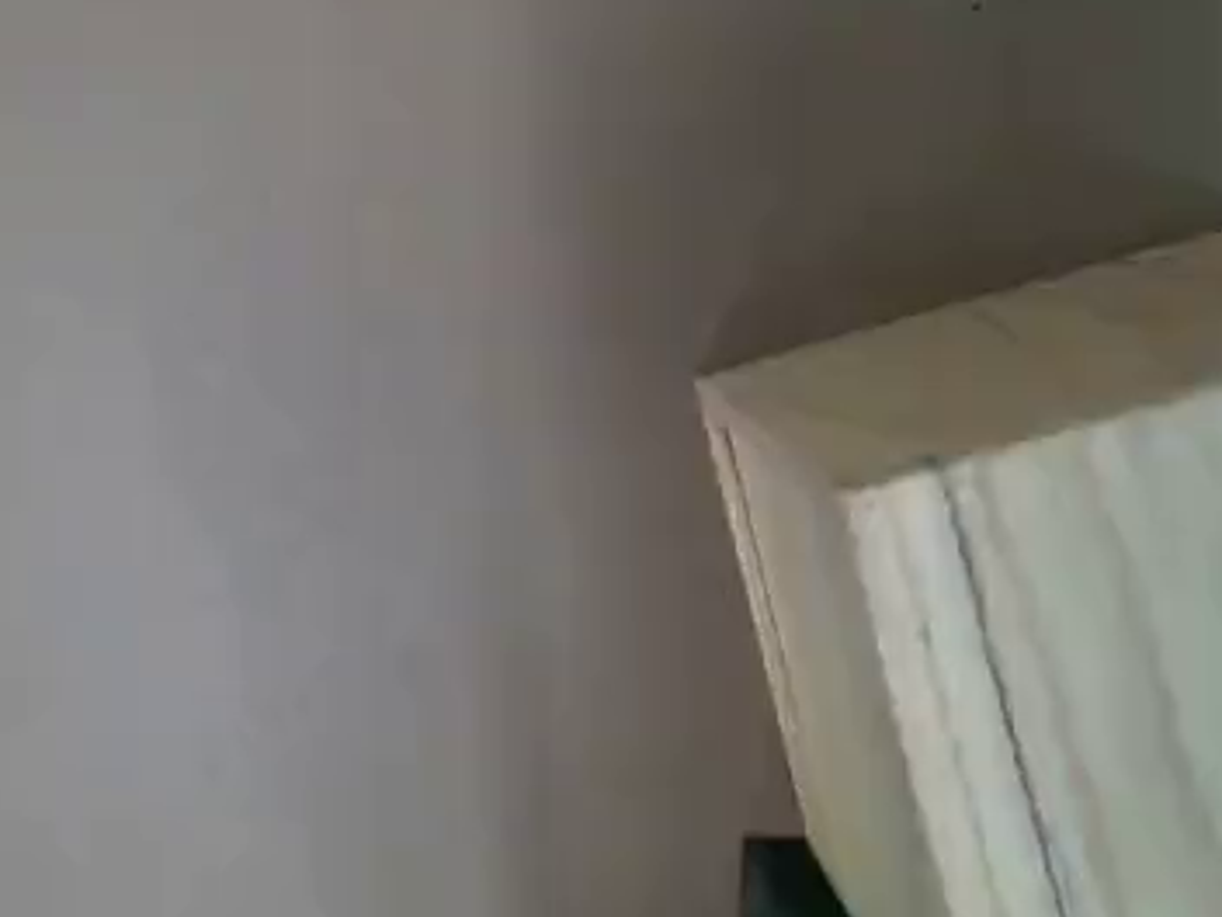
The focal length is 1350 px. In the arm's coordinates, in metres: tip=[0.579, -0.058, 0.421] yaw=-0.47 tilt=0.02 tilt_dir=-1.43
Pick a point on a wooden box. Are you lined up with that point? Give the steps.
Wooden box: at (1182, 606)
Where the gripper would land: (405, 393)
Error right in the picture: about 0.223 m
Error up in the picture: about -0.036 m
Picture right, in the arm's axes = (cos(yaw), sin(yaw)) = (cos(-0.47), sin(-0.47)) = (0.892, -0.453)
Picture up, in the arm's axes = (-sin(yaw), cos(yaw)) = (0.453, 0.892)
Move = error right * picture right + error up * picture up = 0.223 * (0.892, -0.453) + (-0.036) * (0.453, 0.892) = (0.183, -0.133) m
New position = tip + move = (0.579, -0.058) + (0.183, -0.133) = (0.762, -0.191) m
Length of the move = sqrt(0.183^2 + (-0.133)^2) = 0.226 m
Lined up (within 0.02 m)? 0.226 >= 0.02, so no
